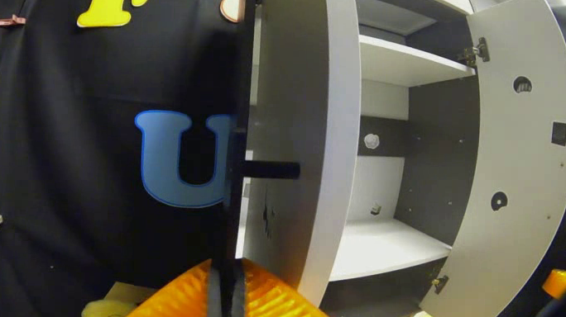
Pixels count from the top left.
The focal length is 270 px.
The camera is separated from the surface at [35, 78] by 0.42 m.
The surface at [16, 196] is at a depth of 0.43 m.
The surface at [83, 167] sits 0.50 m from the camera.
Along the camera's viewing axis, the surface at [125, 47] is 0.50 m out.
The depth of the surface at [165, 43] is 0.54 m.
